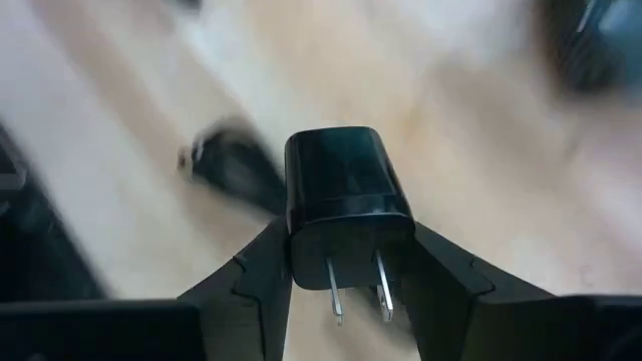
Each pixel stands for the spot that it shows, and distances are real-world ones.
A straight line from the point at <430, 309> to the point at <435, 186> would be 13.4 cm long.
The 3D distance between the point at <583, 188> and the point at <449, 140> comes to 8.3 cm.
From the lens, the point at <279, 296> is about 7.7 cm away.
